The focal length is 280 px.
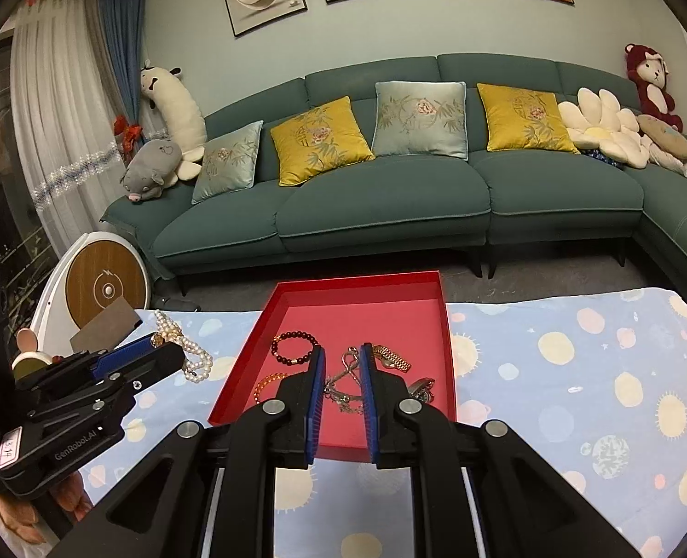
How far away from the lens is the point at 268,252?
1.01m

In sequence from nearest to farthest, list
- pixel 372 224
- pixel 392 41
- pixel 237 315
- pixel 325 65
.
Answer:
pixel 237 315
pixel 372 224
pixel 392 41
pixel 325 65

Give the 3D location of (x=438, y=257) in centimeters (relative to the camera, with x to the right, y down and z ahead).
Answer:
(39.6, -9.0, 113.8)

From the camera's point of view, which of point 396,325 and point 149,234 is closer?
point 396,325

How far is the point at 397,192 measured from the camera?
83.3cm

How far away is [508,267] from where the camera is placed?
97.4cm

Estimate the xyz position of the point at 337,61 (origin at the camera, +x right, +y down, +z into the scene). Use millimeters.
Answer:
(-33, -1187, 1212)

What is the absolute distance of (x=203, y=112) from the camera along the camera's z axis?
1490 mm

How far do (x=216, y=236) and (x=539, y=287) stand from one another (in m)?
1.22

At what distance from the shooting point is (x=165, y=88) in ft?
4.18

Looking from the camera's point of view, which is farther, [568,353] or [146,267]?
[146,267]

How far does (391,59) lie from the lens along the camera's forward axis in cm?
111.6

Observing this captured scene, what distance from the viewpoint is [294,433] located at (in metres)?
0.07

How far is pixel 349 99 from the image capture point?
1187 mm

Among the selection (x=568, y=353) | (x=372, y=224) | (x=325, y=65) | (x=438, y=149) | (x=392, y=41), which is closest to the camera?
(x=568, y=353)

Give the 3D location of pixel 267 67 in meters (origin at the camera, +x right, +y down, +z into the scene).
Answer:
(-0.443, -1.244, 1.280)

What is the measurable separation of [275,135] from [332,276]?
74.8 cm

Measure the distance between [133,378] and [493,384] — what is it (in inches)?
12.32

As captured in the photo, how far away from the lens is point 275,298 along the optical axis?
410 mm

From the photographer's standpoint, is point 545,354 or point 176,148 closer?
point 545,354

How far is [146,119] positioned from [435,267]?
6.872 ft

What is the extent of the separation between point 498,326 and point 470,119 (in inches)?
42.95

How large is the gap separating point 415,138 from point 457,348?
0.99 m
